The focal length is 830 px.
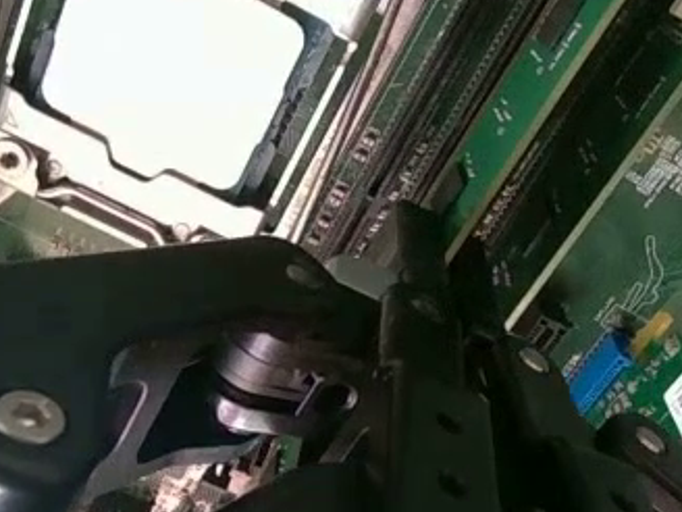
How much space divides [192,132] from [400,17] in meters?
0.047

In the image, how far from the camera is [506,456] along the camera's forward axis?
110mm

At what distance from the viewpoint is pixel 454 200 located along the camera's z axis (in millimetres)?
162

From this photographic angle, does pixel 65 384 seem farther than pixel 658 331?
No

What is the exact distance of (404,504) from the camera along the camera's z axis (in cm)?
7.8

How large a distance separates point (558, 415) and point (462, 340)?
0.022m

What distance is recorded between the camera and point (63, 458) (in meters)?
0.072

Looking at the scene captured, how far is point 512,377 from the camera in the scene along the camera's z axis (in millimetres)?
121

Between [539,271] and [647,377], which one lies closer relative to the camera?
[539,271]

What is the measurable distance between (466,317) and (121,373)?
0.210 feet

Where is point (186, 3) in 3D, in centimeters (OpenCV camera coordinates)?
(-2.9, -4.7, 15.7)

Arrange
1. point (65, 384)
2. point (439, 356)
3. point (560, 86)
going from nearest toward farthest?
point (65, 384) → point (439, 356) → point (560, 86)

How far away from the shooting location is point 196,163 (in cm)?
17.2

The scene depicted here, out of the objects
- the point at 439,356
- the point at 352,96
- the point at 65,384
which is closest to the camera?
the point at 65,384

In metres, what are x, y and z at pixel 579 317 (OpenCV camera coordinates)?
(0.055, 0.014, 0.188)

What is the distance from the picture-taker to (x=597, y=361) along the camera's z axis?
187 mm

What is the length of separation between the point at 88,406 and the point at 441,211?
0.327ft

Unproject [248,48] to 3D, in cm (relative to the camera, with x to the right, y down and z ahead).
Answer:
(-1.8, -3.9, 16.0)

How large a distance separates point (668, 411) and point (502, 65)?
75 mm

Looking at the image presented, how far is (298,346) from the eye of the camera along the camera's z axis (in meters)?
0.113

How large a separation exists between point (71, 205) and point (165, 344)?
0.309 feet

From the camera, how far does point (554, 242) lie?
0.490ft
